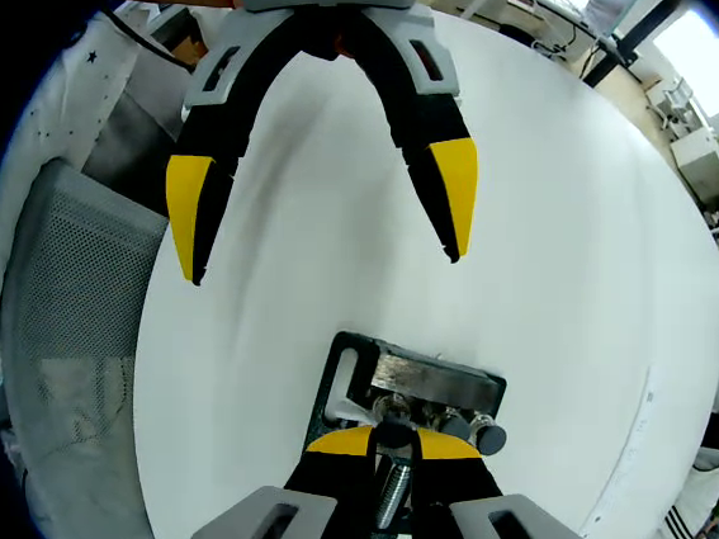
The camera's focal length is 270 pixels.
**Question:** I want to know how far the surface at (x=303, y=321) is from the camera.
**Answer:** Around 19.0 cm.

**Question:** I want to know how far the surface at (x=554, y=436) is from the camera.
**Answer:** Around 16.8 cm.

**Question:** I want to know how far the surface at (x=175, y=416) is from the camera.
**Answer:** Around 17.5 cm.

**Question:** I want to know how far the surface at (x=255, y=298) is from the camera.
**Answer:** Around 19.3 cm.

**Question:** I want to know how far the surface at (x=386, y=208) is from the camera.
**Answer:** Around 20.5 cm.

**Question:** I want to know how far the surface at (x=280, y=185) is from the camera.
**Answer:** Around 20.9 cm.

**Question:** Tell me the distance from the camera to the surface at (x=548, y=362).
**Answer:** Around 18.2 cm.

